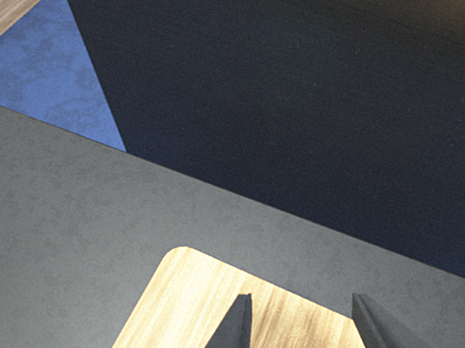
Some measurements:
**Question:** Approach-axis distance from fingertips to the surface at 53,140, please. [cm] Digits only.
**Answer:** 17.2

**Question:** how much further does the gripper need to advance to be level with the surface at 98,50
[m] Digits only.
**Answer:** 0.316

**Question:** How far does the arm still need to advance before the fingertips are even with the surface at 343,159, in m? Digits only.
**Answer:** 0.317

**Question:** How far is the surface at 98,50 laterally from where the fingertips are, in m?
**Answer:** left: 0.210

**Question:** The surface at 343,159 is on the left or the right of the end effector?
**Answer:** right

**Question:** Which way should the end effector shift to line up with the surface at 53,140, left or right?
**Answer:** left

